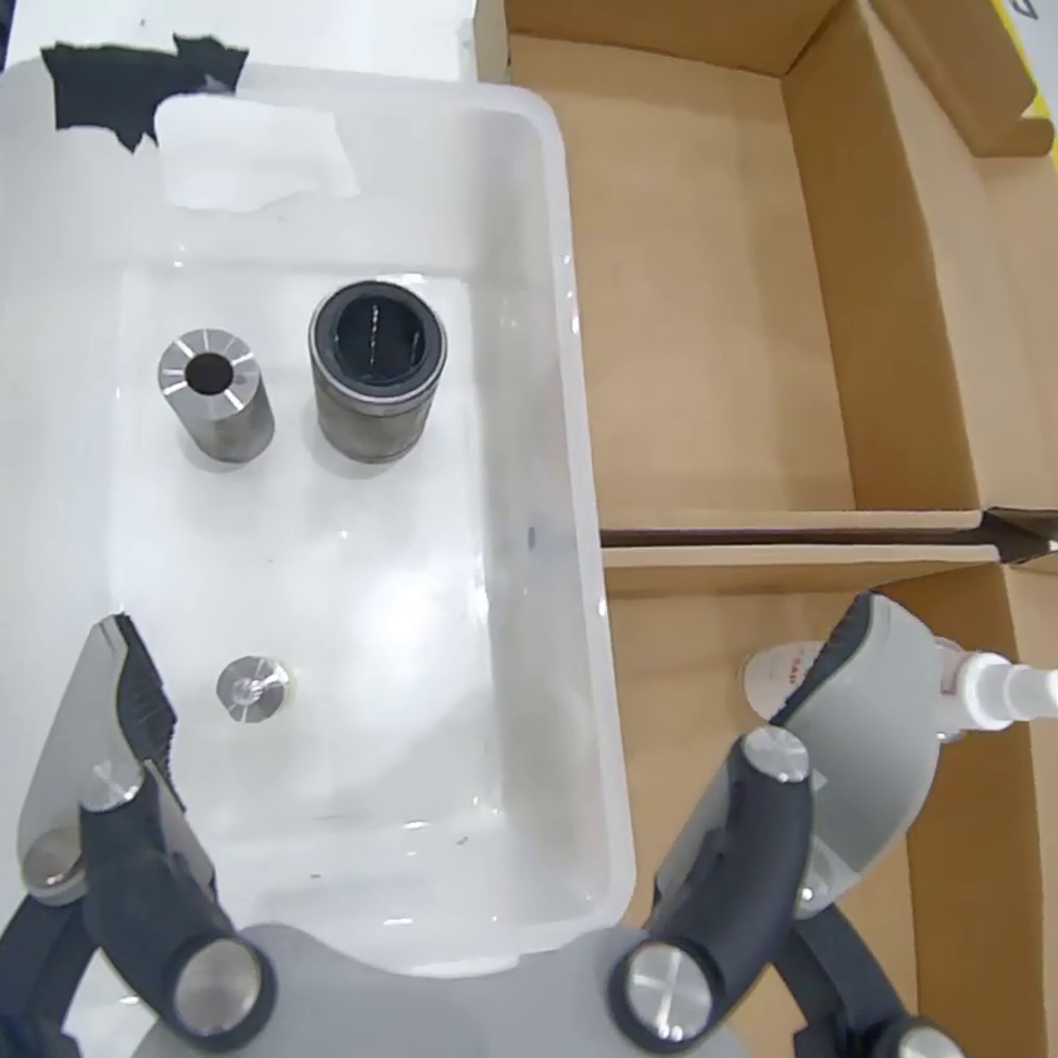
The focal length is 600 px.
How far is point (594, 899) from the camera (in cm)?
18.7
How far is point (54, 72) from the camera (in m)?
0.190
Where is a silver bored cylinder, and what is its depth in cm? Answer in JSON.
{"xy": [215, 395], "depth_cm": 23.2}
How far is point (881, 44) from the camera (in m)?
0.311
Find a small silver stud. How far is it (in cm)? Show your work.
Location: (255, 690)
Opposite edges: (229, 663), (277, 711)
Size in pixels = sqrt((277 - 229)^2 + (711 - 663)^2) = 68 px
Physical size ≈ 2.6 cm
Distance from the camera = focal length * physical size / size in pixels = 600 * 2.6 / 68 = 22.9 cm
